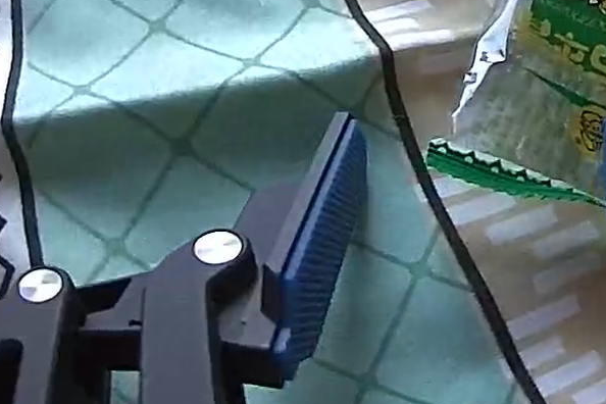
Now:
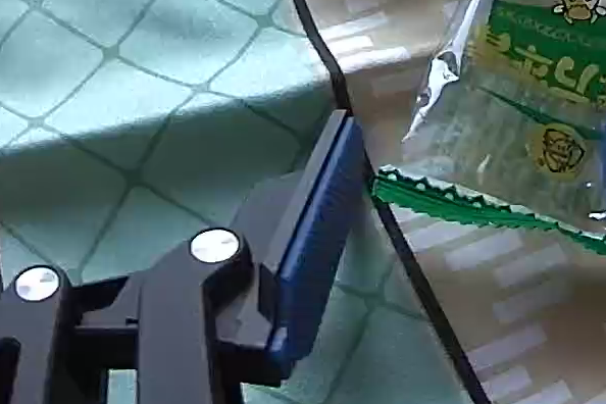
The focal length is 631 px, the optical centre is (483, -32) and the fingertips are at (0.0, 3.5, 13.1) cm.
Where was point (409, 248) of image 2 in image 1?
[452, 222]
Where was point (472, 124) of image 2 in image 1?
[513, 104]
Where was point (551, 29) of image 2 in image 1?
[587, 18]
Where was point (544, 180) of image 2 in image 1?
[580, 158]
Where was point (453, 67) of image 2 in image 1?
[498, 49]
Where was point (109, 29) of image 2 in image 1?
[154, 3]
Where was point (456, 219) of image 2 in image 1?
[503, 190]
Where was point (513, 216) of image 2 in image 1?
[554, 190]
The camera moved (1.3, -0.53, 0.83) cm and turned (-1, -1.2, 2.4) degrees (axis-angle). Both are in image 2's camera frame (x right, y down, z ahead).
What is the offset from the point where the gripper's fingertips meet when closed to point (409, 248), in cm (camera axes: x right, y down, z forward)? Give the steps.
Match in image 1: (452, 222)
Lens distortion: large, but it has little effect on this depth
With the camera's turn undone = (452, 222) rotated by (1, 1.2, -2.4) degrees = (476, 210)
Parallax in x = 476 − 409 = 67 px
Pixels from centre = 476 − 483 = -7 px
Depth = (focal length × move right − pixels from centre × move ahead) / parallax = (631 × 1.3 − (-7) × 0.83) / 67 = (820.3 − (-5.81)) / 67 = 826.11 / 67 = 12.3 cm
Right of the camera ≈ -1.6 cm
Down from the camera ≈ 5.9 cm
Offset = (right, down, depth) − fingertips = (-1.6, 5.9, 12.3) − (0.0, 3.5, 13.1) = (-1.6, 2.4, -0.8) cm
Would closing now pinch that exact spot? no
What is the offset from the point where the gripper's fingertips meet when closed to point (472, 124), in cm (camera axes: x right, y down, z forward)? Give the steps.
Match in image 1: (513, 104)
Lens distortion: small
With the camera's turn undone = (513, 104) rotated by (1, 1.2, -2.4) degrees = (532, 91)
Parallax in x = 532 − 472 = 60 px
Pixels from centre = 532 − 483 = 49 px
Depth = (focal length × move right − pixels from centre × move ahead) / parallax = (631 × 1.3 − 49 × 0.83) / 60 = (820.3 − 40.67) / 60 = 779.63 / 60 = 13.0 cm
Right of the camera = (x − centre x) × depth / focal length = (472 − 483) × 13.0 / 631 = -0.2 cm
Down from the camera = (y − centre y) × depth / focal length = (124 − (-32)) × 13.0 / 631 = 3.2 cm
Offset = (right, down, depth) − fingertips = (-0.2, 3.2, 13.0) − (0.0, 3.5, 13.1) = (-0.2, -0.3, -0.1) cm
Would closing now pinch that exact spot? yes
